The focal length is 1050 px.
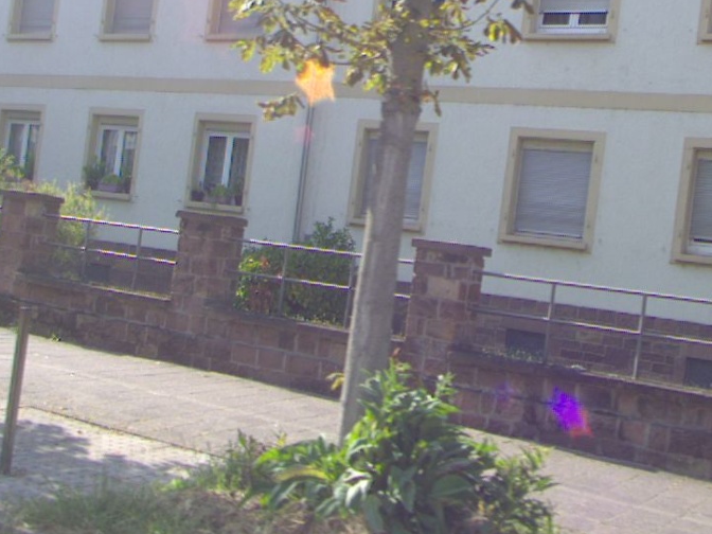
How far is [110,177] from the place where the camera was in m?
20.4

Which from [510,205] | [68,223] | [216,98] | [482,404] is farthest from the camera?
[216,98]

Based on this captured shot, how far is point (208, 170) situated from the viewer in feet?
64.0

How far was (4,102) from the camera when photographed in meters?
22.1

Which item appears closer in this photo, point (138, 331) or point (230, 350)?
point (230, 350)

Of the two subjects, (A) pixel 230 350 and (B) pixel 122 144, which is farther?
(B) pixel 122 144

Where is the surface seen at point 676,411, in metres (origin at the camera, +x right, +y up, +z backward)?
(2.58, -1.12, -8.30)

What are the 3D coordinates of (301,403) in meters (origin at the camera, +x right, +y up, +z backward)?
(-0.48, -1.18, -9.43)

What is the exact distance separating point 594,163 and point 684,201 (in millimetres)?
1434

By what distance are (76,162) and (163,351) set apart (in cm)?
1062

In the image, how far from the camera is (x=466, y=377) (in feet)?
30.7

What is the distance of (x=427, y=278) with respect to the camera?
9642 mm

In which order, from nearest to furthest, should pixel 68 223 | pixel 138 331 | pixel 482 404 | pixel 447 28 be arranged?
pixel 447 28 → pixel 482 404 → pixel 138 331 → pixel 68 223

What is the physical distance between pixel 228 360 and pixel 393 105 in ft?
19.5

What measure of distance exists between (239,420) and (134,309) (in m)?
3.64

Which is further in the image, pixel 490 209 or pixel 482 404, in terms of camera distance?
pixel 490 209

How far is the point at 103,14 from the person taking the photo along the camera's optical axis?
2076 centimetres

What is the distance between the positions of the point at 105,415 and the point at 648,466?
4.25m

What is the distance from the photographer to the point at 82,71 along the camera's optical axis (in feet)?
68.8

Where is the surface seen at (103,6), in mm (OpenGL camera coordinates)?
(-4943, 4922, -20769)

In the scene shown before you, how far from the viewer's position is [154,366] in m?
10.8

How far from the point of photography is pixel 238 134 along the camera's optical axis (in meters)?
19.0

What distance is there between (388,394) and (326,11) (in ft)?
6.79
